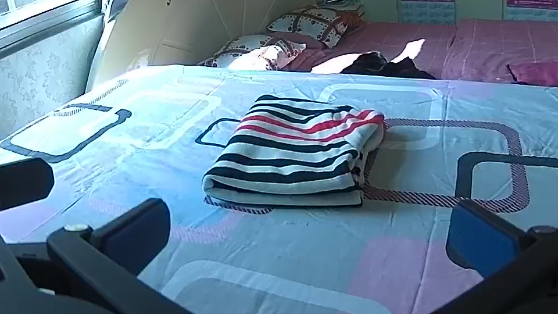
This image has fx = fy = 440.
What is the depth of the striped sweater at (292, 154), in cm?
61.4
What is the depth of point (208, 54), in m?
1.875
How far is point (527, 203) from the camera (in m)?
0.489
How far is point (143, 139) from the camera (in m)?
0.765
